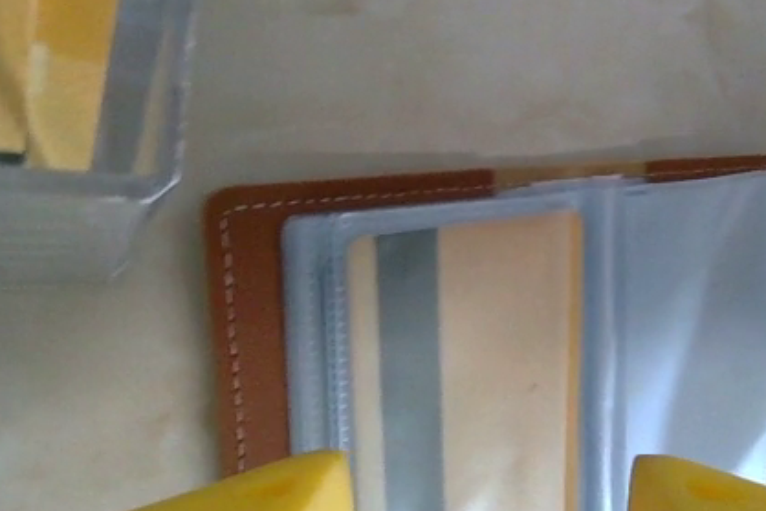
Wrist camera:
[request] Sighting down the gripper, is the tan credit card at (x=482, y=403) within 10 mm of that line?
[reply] no
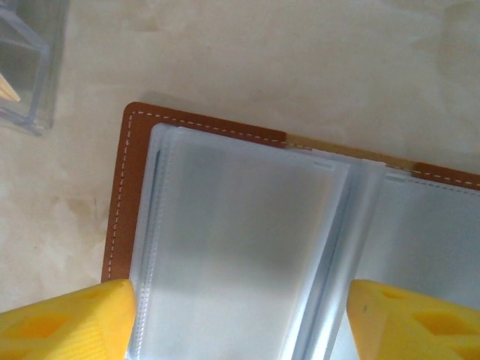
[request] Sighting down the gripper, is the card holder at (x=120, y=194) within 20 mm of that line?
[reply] no
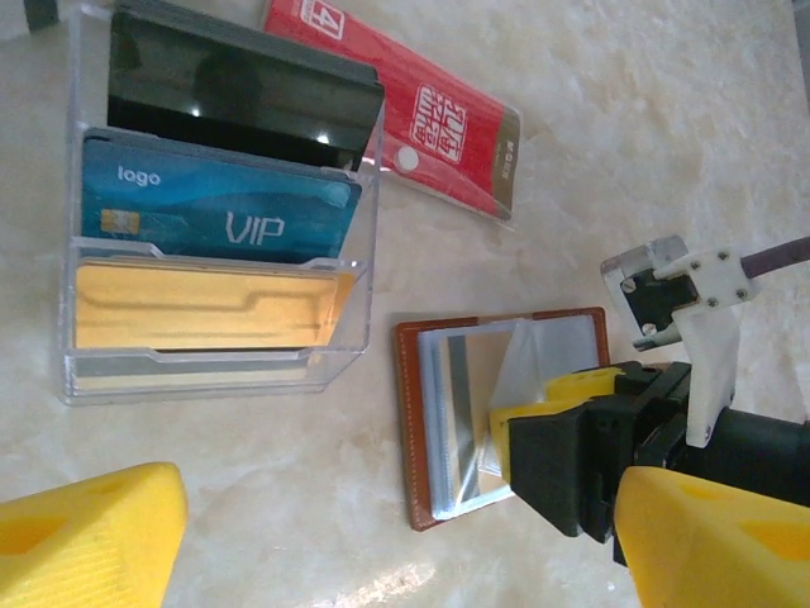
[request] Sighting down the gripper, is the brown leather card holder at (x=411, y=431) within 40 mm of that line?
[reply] no
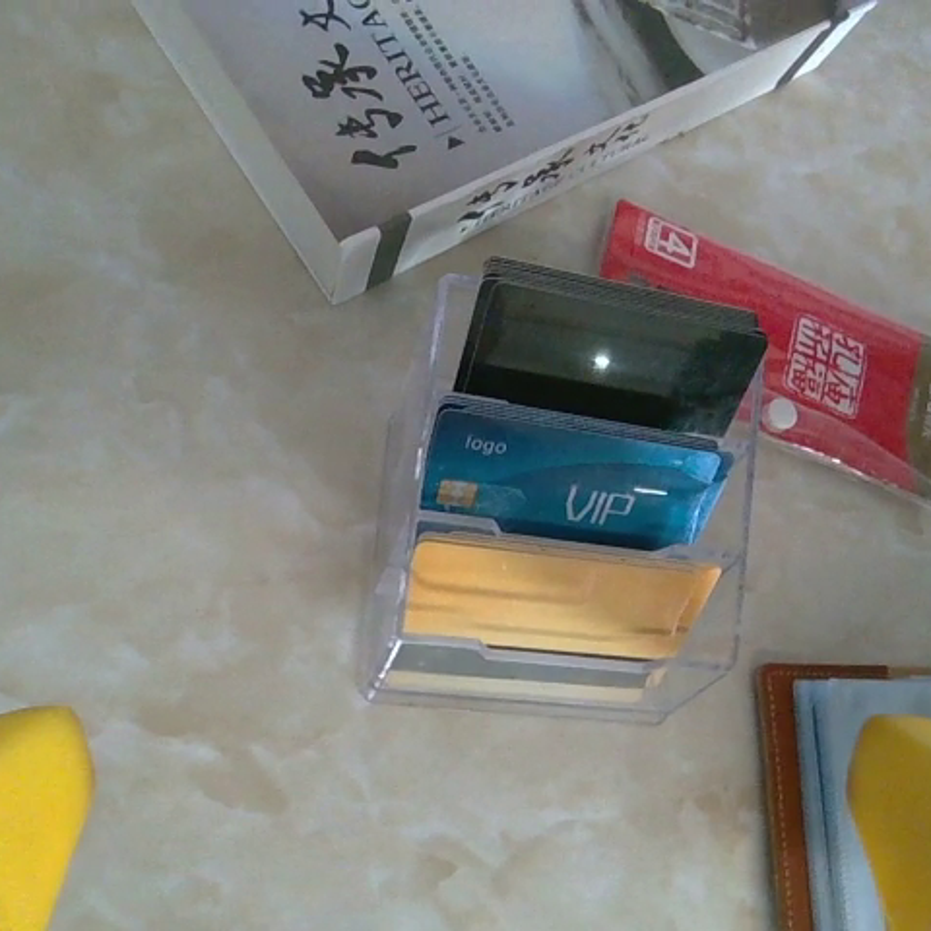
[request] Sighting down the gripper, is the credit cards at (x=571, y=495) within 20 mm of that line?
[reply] no
